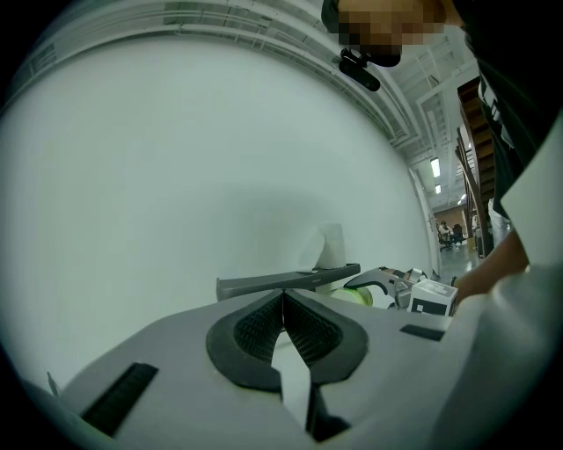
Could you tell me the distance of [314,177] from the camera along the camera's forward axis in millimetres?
389

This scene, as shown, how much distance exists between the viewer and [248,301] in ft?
0.279

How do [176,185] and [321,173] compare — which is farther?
[321,173]

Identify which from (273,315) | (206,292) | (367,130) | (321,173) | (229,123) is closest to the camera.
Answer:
(273,315)

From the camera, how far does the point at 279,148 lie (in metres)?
0.349

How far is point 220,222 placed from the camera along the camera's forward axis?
0.236 meters

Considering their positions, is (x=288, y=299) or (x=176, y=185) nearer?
(x=288, y=299)

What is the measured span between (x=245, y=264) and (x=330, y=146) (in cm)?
54.5

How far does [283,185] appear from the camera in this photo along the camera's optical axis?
0.326 metres

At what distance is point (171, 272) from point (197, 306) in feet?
0.242

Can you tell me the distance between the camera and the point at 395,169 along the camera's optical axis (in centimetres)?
108.9

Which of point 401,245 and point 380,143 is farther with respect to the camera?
point 380,143

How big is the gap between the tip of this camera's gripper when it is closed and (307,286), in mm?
90

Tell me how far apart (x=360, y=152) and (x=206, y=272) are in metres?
0.887

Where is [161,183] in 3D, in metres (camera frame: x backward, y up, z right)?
(-0.194, 0.079, -0.228)

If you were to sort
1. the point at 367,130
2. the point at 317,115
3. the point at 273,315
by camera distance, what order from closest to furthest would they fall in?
the point at 273,315 → the point at 317,115 → the point at 367,130

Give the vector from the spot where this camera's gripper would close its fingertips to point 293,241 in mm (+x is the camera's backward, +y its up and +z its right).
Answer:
(-194, 15, 18)

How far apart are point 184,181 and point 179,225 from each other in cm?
8.7

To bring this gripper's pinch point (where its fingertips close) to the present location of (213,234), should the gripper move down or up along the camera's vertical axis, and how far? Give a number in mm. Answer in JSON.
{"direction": "up", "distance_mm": 36}

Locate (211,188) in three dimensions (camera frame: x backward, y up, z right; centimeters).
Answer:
(-24.0, 7.2, -13.9)

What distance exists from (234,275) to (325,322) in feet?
0.670

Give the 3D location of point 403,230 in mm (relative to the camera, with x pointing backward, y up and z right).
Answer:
(-755, -43, 867)

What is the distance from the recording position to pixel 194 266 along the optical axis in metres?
0.199

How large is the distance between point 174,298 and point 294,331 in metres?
0.210

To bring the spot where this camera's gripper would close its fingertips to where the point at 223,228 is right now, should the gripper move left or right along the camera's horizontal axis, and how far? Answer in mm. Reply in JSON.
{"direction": "left", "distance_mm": 117}

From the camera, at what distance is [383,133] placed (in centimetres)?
141.0

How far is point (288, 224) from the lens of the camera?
1.006 ft
